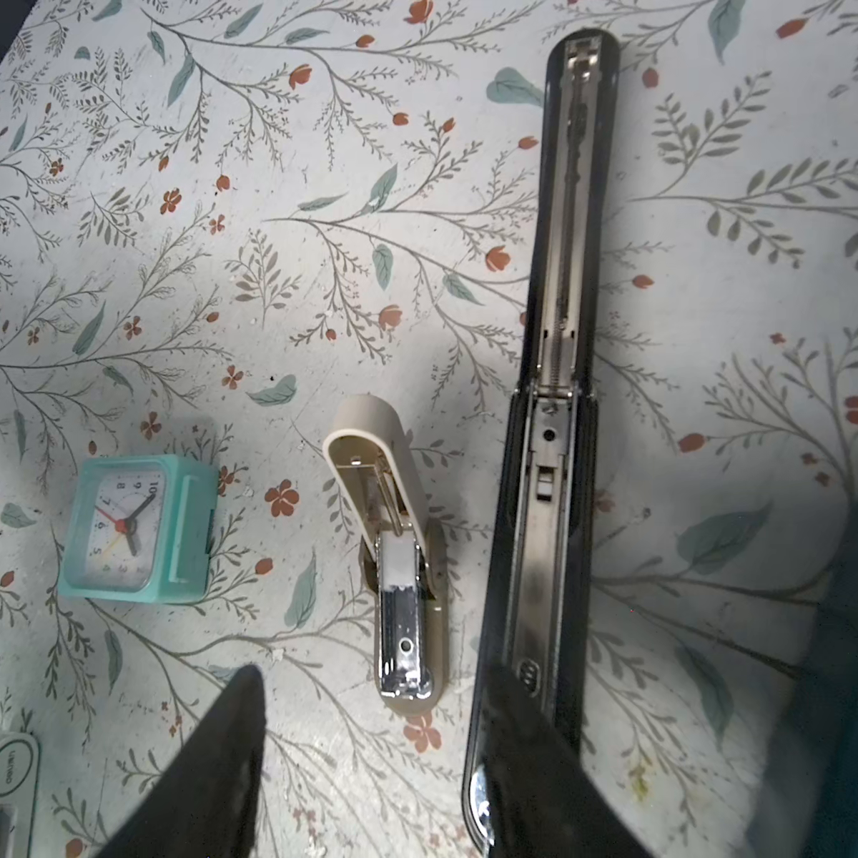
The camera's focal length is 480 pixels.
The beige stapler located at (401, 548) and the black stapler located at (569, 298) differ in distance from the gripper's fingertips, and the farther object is the black stapler.
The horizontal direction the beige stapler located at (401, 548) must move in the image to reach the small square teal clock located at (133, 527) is left.
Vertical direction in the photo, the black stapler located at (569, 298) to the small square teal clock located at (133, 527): down.
